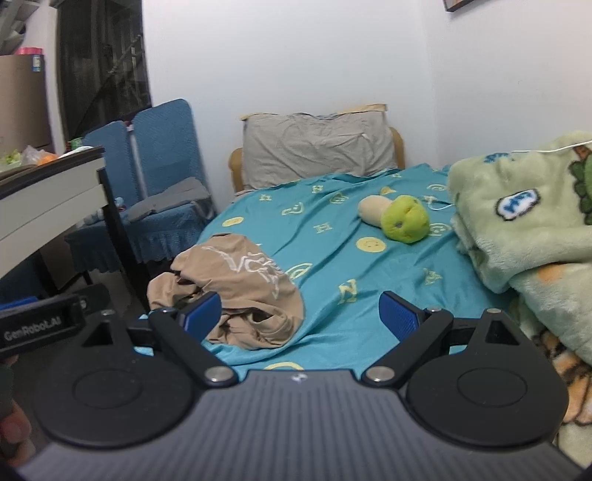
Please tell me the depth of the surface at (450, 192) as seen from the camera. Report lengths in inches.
~18.8 in

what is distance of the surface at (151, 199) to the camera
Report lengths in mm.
~1179 mm

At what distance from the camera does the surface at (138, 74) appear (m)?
~1.167 m

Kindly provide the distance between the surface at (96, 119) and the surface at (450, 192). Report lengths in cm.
~184.4 cm

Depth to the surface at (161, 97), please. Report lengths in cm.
~116.2 cm

